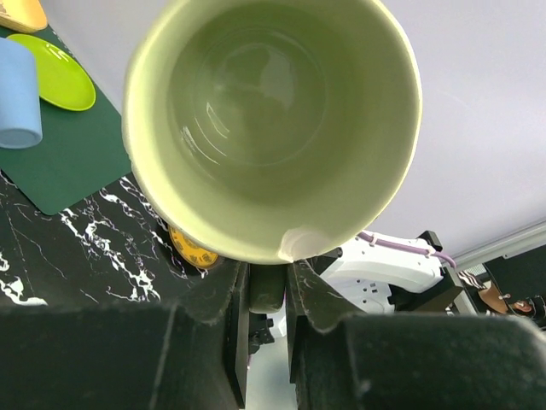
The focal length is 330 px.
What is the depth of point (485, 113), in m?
0.64
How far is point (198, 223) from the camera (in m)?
0.10
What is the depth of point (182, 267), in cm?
64.1
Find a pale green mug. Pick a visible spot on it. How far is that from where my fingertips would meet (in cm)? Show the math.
Where the fingertips would meet: pixel (269, 251), depth ≈ 14.9 cm
Pale green mug: pixel (271, 113), depth ≈ 13.0 cm
Forward = object depth - fingertip depth = 13.0 - 14.9 = -1.9 cm
Right of the fingertips ≈ 0.1 cm
Down from the fingertips ≈ -5.6 cm
Total distance = √(forward² + right² + down²) = √((-1.9)² + 0.1² + (-5.6)²) = 5.9 cm
